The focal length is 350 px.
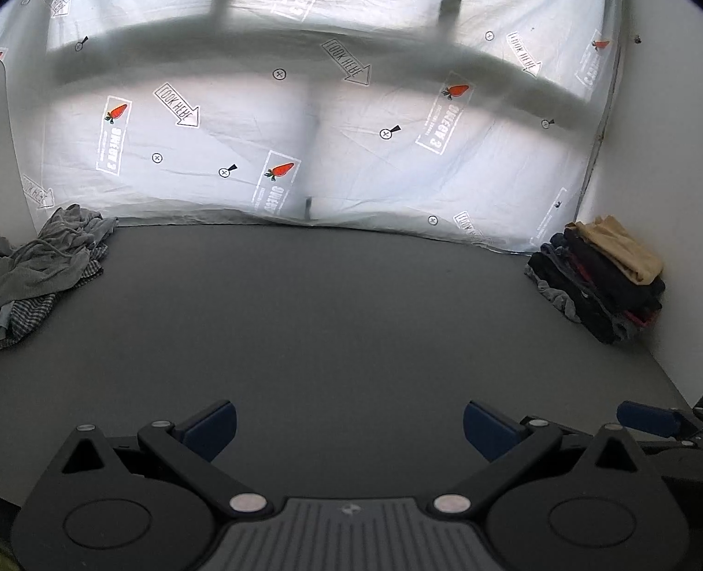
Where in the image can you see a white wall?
[664,169]

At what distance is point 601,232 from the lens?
729mm

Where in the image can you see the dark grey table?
(327, 308)

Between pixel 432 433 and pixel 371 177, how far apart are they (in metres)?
0.657

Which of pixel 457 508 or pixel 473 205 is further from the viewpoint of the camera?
pixel 473 205

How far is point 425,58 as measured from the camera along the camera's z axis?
0.700 metres

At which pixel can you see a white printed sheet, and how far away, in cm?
[327,146], 80.1 cm

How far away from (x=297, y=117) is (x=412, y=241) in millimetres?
443

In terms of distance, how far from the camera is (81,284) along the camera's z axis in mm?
558

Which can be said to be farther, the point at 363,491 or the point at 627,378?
the point at 627,378

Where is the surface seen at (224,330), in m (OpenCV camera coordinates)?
(-0.198, 0.068, 0.516)

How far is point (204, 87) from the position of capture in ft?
2.164

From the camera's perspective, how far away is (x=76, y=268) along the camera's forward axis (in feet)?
1.769

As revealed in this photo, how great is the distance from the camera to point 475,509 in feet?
0.171

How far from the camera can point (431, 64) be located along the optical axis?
70.9 cm

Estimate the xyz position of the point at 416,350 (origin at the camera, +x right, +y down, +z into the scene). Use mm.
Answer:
(105, 104, 548)

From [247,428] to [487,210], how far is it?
0.891 metres

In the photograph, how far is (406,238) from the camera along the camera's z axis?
0.944 m

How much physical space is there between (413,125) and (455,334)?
52.9 cm

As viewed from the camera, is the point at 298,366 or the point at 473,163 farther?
the point at 473,163
